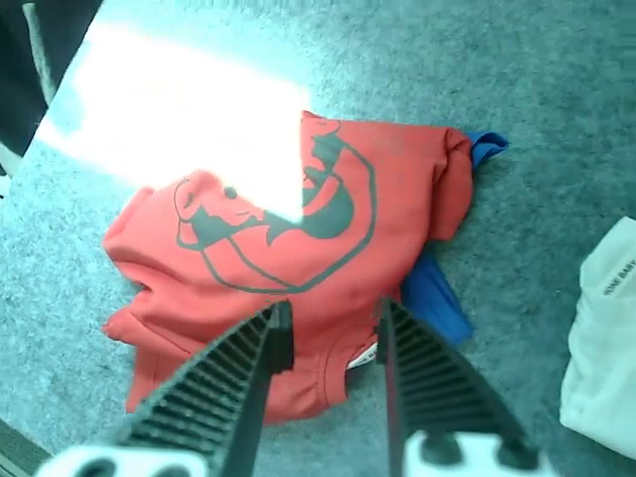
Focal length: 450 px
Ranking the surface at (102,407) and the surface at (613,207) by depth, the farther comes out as the surface at (102,407).
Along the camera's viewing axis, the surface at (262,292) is 10 inches out.
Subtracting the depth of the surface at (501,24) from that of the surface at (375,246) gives -2 inches.
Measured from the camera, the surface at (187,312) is 11 inches away.
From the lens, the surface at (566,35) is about 12 inches away.
